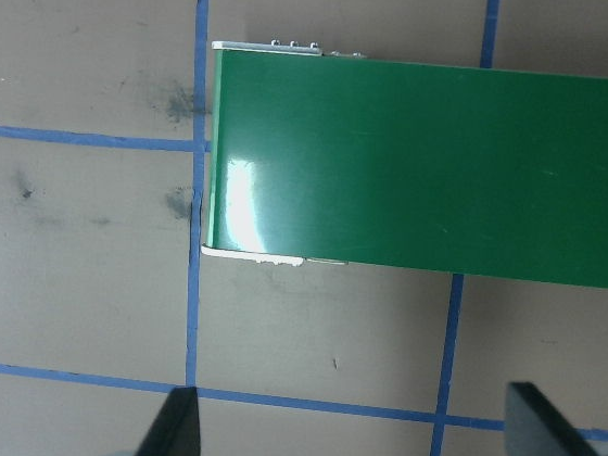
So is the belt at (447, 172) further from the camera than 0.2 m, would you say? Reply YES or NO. YES.
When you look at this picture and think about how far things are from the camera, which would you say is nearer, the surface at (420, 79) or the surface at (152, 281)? surface at (420, 79)
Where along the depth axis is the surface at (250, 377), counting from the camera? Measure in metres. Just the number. 0.488
